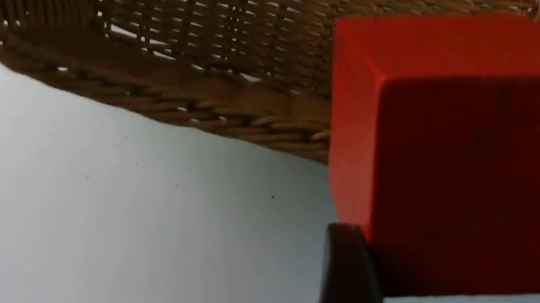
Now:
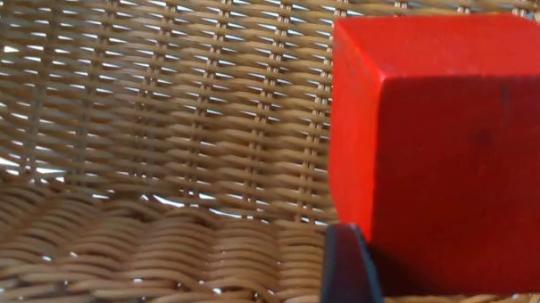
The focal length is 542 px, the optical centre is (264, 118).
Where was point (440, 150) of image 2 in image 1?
moved
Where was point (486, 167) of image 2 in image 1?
moved
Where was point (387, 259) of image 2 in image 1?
on the gripper
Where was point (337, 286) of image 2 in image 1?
on the gripper
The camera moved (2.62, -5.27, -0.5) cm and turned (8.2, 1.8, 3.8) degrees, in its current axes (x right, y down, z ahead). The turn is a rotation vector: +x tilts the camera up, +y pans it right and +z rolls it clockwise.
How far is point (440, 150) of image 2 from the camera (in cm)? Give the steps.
In image 1: it moved, so can't triangulate
Depth ≈ 10.5 cm
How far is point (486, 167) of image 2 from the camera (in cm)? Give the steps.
In image 1: it moved, so can't triangulate
Depth ≈ 10.6 cm
